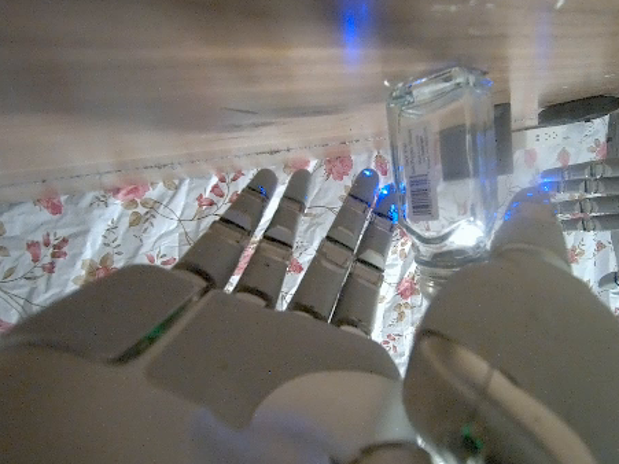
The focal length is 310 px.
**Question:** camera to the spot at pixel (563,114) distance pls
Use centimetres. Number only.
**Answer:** 29.1

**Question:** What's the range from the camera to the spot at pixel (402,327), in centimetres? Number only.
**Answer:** 69.0

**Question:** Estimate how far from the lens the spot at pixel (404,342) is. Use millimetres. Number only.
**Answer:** 693

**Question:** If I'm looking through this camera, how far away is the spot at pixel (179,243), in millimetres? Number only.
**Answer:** 579

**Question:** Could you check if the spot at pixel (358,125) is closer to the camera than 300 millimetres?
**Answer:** Yes

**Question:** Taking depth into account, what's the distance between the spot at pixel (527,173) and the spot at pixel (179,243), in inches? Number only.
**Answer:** 35.1

